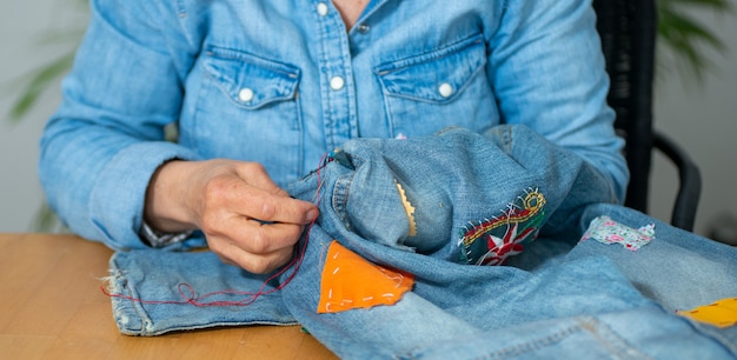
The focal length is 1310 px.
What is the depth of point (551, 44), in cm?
139.9
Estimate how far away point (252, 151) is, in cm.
138.5
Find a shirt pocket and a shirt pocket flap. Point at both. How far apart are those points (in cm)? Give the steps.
Shirt pocket: pixel (250, 111), depth ≈ 137.3 cm
Shirt pocket flap: pixel (435, 72), depth ≈ 139.5 cm
Gap across the image ≈ 19.9 cm
Depth gap = 139.5 - 137.3 = 2.2 cm
Straight-line distance = √(gap across the image² + depth gap²) = √(19.9² + 2.2²) = 20.0 cm
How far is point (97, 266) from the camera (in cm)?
133.1
